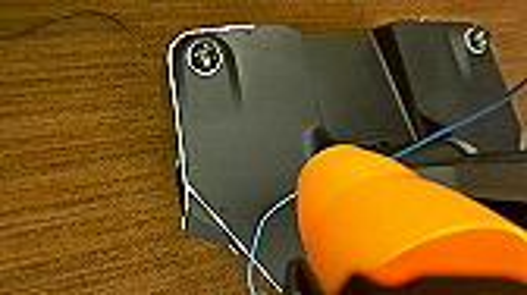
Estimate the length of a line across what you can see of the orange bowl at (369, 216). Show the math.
True size ≈ 8.6 cm
Edge pixels: (301, 221), (488, 209)
Apparent size = √((488 - 301)² + (221 - 209)²) = 187 px
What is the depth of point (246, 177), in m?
0.414
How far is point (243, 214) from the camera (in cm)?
39.9
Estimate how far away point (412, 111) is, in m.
0.522
